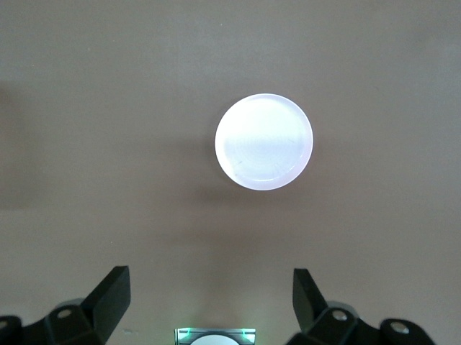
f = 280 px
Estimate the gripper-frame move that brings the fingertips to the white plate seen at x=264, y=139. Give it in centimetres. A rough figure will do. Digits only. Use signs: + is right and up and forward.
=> [8, 8, 39]
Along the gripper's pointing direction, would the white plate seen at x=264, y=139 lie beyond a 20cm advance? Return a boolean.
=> True
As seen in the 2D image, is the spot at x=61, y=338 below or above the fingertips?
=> Below
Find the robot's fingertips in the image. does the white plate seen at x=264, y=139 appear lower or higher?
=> Higher
